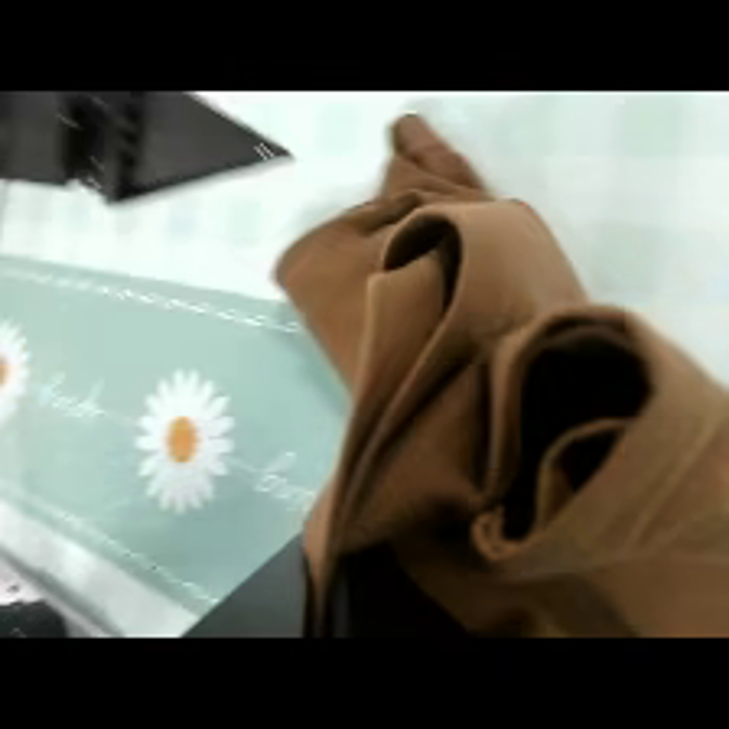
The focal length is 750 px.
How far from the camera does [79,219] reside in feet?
2.56

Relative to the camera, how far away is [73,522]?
0.72m

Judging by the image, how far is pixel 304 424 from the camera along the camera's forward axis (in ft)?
1.84

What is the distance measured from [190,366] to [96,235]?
211 millimetres

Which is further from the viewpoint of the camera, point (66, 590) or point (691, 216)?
point (66, 590)

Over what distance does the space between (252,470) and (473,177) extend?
10.69 inches

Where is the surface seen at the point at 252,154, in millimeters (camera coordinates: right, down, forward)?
(-54, -211, 628)

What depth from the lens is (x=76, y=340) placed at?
0.76 m

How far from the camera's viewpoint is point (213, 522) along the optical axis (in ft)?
1.99

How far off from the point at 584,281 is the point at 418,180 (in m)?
0.13

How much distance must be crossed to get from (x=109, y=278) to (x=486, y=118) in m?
0.40

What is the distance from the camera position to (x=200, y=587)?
0.61 meters

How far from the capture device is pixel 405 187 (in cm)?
50.9

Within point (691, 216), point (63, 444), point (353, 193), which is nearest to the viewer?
point (691, 216)

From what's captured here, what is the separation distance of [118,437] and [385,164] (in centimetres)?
34.9

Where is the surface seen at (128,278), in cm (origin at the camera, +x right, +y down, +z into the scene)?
(-18.1, -12.2, 71.7)

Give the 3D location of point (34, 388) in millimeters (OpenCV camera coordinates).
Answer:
(-301, -17, 795)

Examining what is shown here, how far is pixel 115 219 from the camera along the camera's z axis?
741 mm

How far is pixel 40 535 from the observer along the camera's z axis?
75.3cm

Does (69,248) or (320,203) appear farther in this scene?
(69,248)

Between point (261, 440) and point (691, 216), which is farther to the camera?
point (261, 440)

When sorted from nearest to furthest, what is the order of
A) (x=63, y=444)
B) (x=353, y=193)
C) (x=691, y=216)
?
(x=691, y=216), (x=353, y=193), (x=63, y=444)
